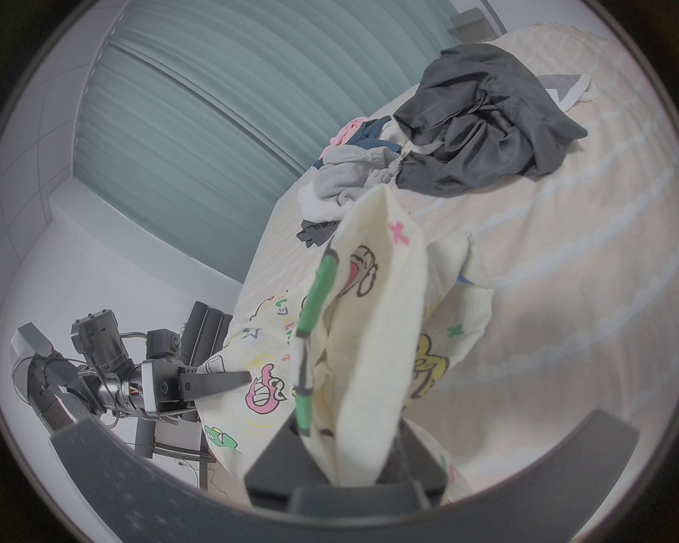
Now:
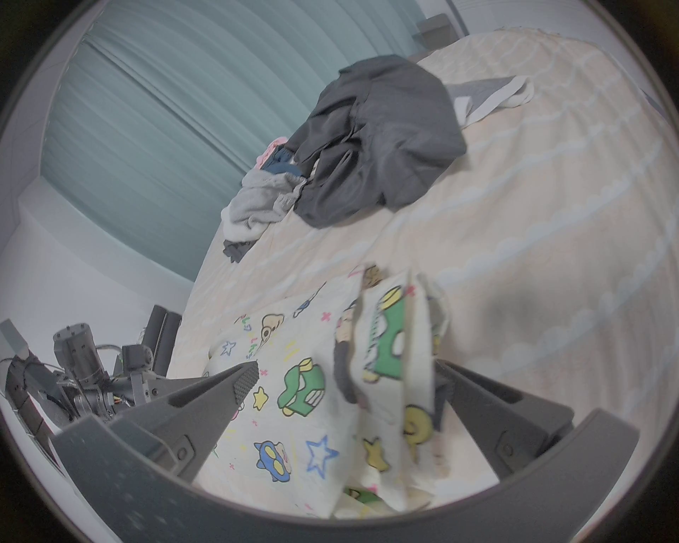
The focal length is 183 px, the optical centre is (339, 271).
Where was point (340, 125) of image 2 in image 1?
[468, 96]
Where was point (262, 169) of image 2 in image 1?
[349, 144]
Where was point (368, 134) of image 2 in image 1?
[512, 107]
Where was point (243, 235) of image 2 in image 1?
[331, 213]
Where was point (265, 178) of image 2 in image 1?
[358, 152]
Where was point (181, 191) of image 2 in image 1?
[227, 189]
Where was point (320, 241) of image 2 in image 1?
[460, 207]
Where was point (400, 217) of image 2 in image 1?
[550, 184]
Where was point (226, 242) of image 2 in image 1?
[305, 223]
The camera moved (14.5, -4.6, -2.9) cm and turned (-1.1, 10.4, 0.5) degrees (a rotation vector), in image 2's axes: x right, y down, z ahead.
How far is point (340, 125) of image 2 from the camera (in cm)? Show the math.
In image 1: (468, 96)
Lens distortion: too large to triangulate
Depth by eye: about 20.7 cm
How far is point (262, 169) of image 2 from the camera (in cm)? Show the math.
In image 1: (349, 144)
Lens distortion: too large to triangulate
Depth by eye: about 40.0 cm
